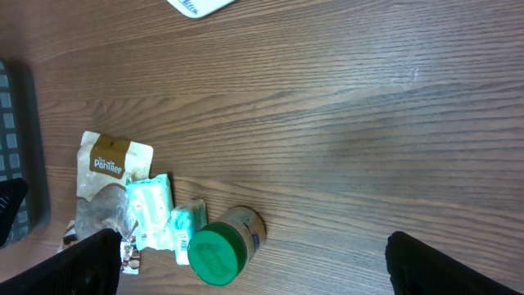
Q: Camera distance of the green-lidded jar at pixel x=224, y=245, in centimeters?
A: It's roughly 28.5 centimeters from the lens.
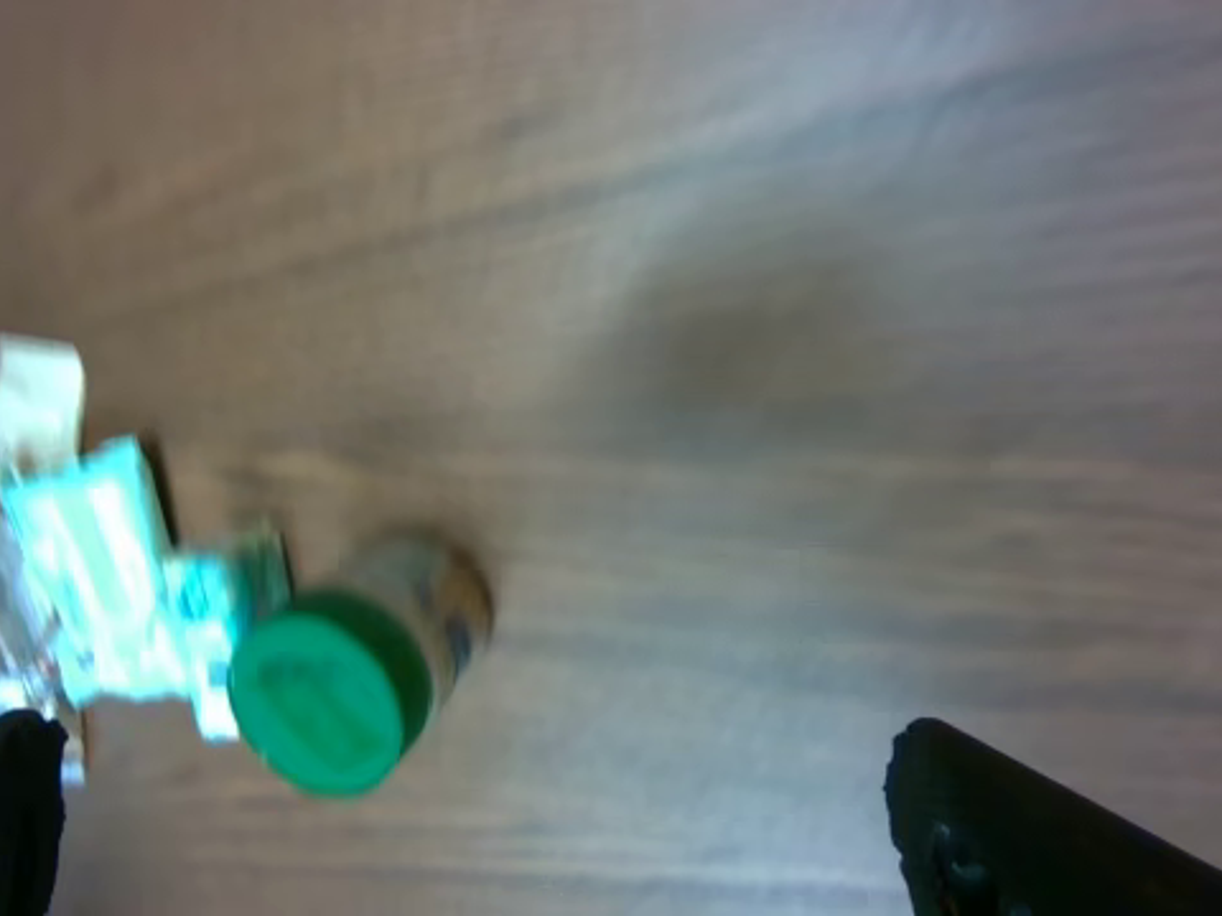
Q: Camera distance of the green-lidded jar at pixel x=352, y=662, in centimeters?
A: It's roughly 26.0 centimeters from the lens.
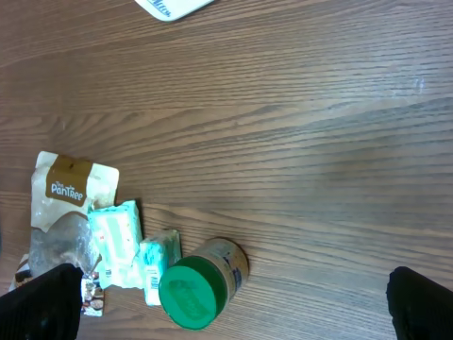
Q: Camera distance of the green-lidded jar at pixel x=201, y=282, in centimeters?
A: It's roughly 28.5 centimeters from the lens.
